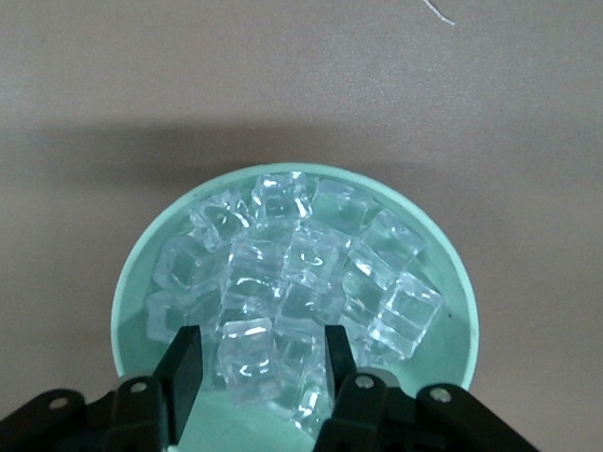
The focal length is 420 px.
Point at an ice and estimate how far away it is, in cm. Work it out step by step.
Location: (247, 354)
Endpoints: (243, 321), (252, 402)
Size in pixels = sqrt((252 - 243)**2 + (402 - 321)**2) = 81 px
Actual size ~ 3.4 cm
Distance = focal length * actual size / size in pixels = 420 * 3.4 / 81 = 17.6 cm
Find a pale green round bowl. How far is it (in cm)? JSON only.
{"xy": [446, 354], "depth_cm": 16.0}
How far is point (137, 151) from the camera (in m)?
0.194
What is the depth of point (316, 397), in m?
0.177
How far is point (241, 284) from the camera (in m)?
0.165
